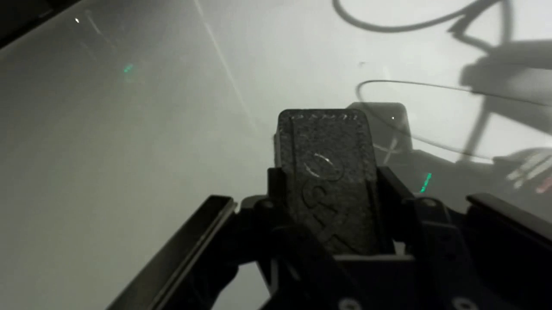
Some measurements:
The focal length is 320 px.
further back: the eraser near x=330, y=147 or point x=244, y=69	Point x=244, y=69.
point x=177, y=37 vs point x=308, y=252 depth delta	38.5 cm.
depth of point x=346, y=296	7.1 cm.
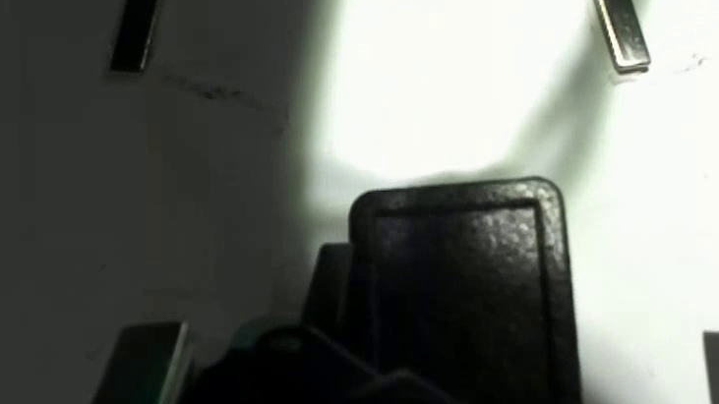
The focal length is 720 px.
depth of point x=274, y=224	19.6 cm.
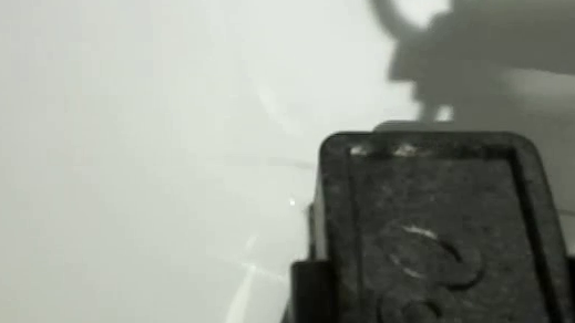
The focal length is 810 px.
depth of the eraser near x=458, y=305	14.6 cm.
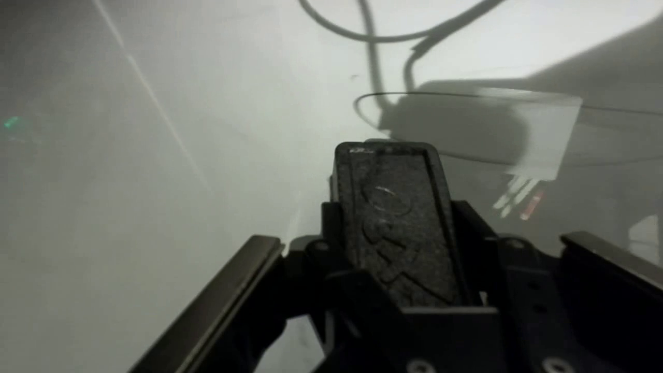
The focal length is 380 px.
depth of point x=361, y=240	14.6 cm.
